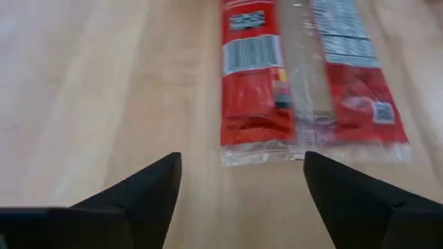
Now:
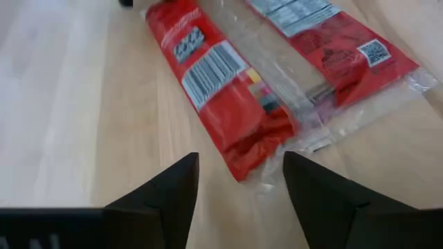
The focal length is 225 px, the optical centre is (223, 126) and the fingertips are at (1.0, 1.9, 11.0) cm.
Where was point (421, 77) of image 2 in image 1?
[405, 150]
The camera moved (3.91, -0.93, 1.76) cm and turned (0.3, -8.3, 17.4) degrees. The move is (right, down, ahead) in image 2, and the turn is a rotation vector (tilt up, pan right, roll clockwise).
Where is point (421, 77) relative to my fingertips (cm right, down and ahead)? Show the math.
Match in image 1: (405, 150)
Lens distortion: small
Without the rotation = (405, 150) rotated by (-0.3, 8.3, -17.4) degrees = (465, 86)
Parallax in x = 465 - 421 = 44 px
Pixels from centre = 465 - 223 = 242 px
Depth = (focal length * move right - pixels from centre * move ahead) / parallax = (225 * 3.91 - 242 * 1.76) / 44 = (879.75 - 425.92) / 44 = 453.83 / 44 = 10.3 cm
Right of the camera = (x - centre x) * depth / focal length = (421 - 223) * 10.3 / 225 = 9.1 cm
Down from the camera = (y - centre y) * depth / focal length = (77 - 126) * 10.3 / 225 = -2.2 cm
Offset = (right, down, depth) - fingertips = (9.1, -2.2, 10.3) - (1.0, 1.9, 11.0) = (8.1, -4.1, -0.7) cm
Would the fingertips close on that exact spot? no
